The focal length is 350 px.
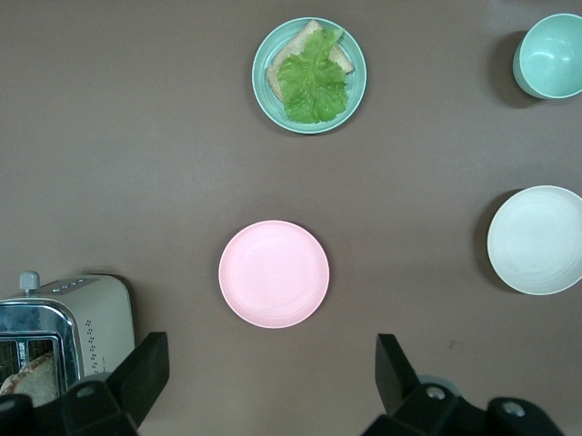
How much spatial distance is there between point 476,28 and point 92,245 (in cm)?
80.0

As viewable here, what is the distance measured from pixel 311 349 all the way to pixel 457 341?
0.912 feet

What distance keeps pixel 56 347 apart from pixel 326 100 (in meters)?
0.564

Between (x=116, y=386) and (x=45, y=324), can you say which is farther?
(x=45, y=324)

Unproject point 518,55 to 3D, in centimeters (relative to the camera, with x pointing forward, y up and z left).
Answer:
(57.2, 27.3, -36.9)

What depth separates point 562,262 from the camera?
0.635 meters

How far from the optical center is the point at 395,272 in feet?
2.149

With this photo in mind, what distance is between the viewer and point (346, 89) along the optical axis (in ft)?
2.019

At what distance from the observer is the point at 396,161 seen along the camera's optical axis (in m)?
0.637

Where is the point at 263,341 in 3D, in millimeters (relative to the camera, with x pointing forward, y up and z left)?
(670, -227, 58)

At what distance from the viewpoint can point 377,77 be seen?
62.4cm

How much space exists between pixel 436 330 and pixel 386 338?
1.936 ft

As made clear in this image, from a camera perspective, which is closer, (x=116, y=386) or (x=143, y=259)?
(x=116, y=386)

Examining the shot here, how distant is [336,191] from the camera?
0.643m

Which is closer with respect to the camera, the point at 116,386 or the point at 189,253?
the point at 116,386

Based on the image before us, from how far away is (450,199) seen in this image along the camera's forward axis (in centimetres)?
64.1

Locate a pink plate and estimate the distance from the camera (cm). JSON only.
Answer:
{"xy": [274, 273], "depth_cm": 65.5}

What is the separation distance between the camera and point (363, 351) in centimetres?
66.9
